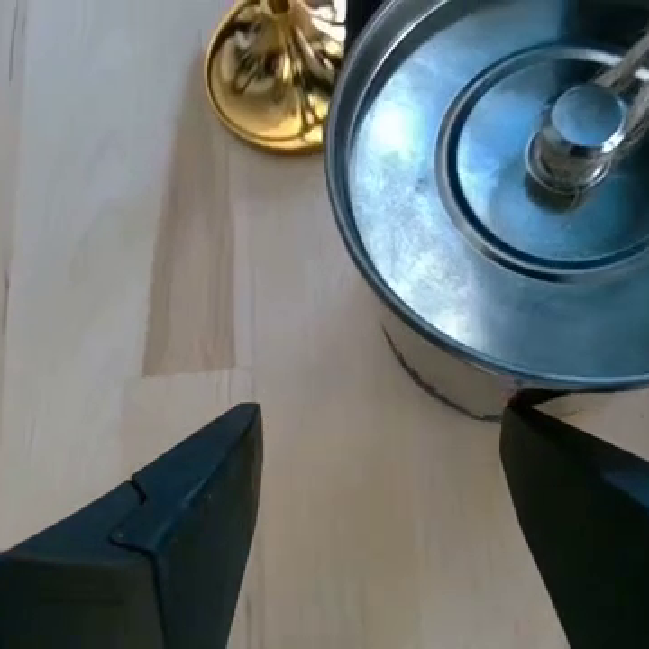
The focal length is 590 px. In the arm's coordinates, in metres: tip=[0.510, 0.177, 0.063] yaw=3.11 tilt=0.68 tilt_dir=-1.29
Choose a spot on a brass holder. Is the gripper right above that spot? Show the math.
Brass holder: pixel (276, 44)
Where the gripper would land: (426, 445)
Error right in the image: about -0.040 m
Error up in the image: about 0.123 m
Image right, in the arm's axes = (cos(yaw), sin(yaw)) = (cos(3.11), sin(3.11)) = (-1.000, 0.032)
Image up, in the arm's axes = (-sin(yaw), cos(yaw)) = (-0.032, -1.000)
Move = error right * image right + error up * image up = -0.040 * (-1.000, 0.032) + 0.123 * (-0.032, -1.000) = (0.036, -0.124) m
New position = tip + move = (0.510, 0.177) + (0.036, -0.124) = (0.546, 0.053) m
Length of the move = sqrt(0.036^2 + (-0.124)^2) = 0.129 m
Lined up (within 0.02 m)? 0.129 >= 0.02, so no
